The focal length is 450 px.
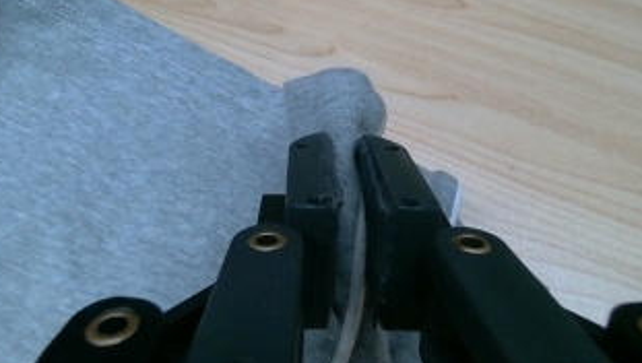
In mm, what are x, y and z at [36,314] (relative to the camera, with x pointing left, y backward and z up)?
(79, -123, -37)

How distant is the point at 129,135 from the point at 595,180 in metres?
0.18

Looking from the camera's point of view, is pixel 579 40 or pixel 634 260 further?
pixel 579 40

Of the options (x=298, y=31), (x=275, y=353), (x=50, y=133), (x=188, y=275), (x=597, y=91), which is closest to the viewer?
(x=275, y=353)

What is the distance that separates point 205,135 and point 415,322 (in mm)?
99

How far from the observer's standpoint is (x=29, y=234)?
5.45 inches

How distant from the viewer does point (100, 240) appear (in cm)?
13.8

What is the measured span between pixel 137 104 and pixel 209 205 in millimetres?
48

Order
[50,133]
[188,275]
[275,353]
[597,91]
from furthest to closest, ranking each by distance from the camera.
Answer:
[597,91]
[50,133]
[188,275]
[275,353]

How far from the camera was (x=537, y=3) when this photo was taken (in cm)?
23.7

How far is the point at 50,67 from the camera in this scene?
0.16m

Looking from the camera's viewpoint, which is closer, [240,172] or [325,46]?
[240,172]

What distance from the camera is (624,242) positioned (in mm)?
173

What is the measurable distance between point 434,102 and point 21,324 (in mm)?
178

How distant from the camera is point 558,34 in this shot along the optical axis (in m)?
0.23

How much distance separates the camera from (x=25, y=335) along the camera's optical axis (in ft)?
0.39

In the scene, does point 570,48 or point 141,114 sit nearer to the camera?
point 141,114

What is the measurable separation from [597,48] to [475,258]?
20.1cm

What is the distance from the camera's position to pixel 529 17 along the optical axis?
9.14 inches

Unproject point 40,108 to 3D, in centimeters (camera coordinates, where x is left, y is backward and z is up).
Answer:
(10.1, -15.7, 2.6)

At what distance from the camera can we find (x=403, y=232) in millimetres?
75

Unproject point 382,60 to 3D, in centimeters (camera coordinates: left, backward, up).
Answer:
(-3.1, -22.3, 6.1)

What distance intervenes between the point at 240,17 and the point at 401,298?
0.21 m
